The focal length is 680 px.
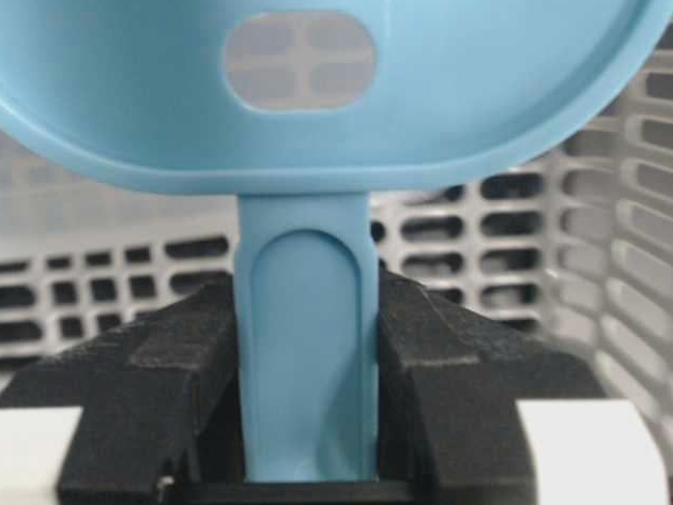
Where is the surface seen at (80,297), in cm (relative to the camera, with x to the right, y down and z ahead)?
(-9.6, 1.7, 25.5)

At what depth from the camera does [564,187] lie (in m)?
0.245

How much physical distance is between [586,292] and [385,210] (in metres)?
0.078

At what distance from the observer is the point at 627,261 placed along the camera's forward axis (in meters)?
0.231

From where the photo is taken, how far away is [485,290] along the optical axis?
25.9 centimetres

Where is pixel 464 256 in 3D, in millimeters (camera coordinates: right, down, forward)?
(47, 1, 249)

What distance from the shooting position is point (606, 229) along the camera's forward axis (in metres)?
0.235

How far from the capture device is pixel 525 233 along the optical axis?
252 millimetres

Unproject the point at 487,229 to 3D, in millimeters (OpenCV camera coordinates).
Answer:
(56, -9, 253)

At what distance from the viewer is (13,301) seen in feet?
0.851

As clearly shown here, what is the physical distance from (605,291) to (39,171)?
203mm

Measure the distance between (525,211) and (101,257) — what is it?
15.8cm

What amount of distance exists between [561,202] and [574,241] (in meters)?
0.015

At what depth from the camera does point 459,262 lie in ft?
0.835

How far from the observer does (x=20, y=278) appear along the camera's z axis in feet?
0.824

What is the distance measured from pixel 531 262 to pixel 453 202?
0.130 ft

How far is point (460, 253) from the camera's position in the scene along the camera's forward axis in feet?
0.819

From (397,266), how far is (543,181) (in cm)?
6.0
